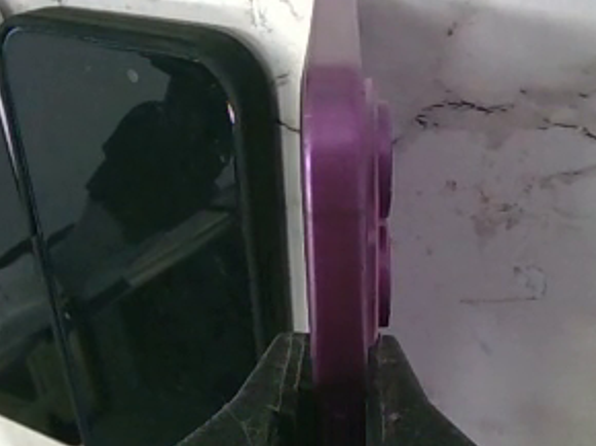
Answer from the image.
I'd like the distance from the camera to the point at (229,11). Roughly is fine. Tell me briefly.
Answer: About 173 millimetres.
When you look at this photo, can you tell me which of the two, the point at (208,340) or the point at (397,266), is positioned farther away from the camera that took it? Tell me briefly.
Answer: The point at (208,340) is the more distant one.
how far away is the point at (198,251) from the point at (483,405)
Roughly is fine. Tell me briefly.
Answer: approx 75 millimetres
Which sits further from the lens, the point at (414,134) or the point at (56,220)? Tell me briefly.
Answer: The point at (56,220) is further away.
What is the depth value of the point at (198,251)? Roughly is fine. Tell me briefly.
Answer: 192 millimetres or so.
